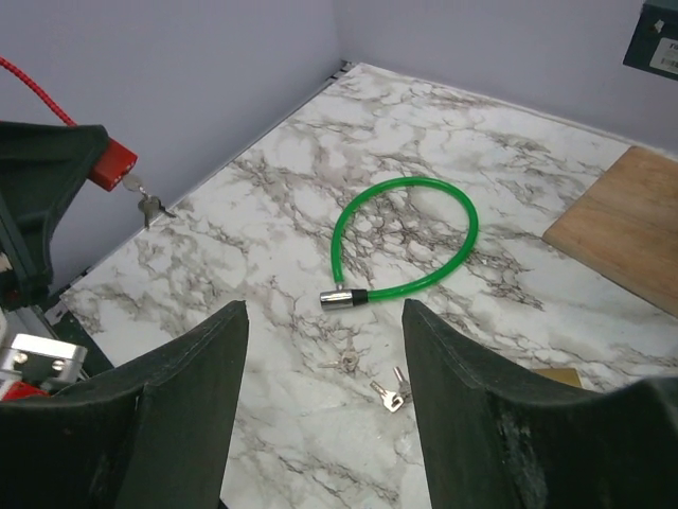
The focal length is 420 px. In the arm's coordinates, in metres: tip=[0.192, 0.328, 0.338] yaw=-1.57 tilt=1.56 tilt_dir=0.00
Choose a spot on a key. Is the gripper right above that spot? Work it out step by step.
Key: pixel (392, 400)
Going straight down, the gripper lands at: (392, 489)
Offset right in the picture ≈ 0.007 m
Offset up in the picture ≈ 0.085 m
Picture right, in the arm's axes = (cos(yaw), sin(yaw)) = (cos(-1.57), sin(-1.57)) = (0.001, -1.000)
Picture up, in the arm's axes = (-sin(yaw), cos(yaw)) = (1.000, 0.001)
Move = offset right × picture right + offset up × picture up = 0.007 × (0.001, -1.000) + 0.085 × (1.000, 0.001) = (0.085, -0.007) m
Goal = tip + move = (0.192, 0.328) + (0.085, -0.007) = (0.277, 0.321) m
Distance to move = √(0.085² + (-0.007)²) = 0.085 m
Lined up (within 0.02 m)? 0.085 ≥ 0.02, so no
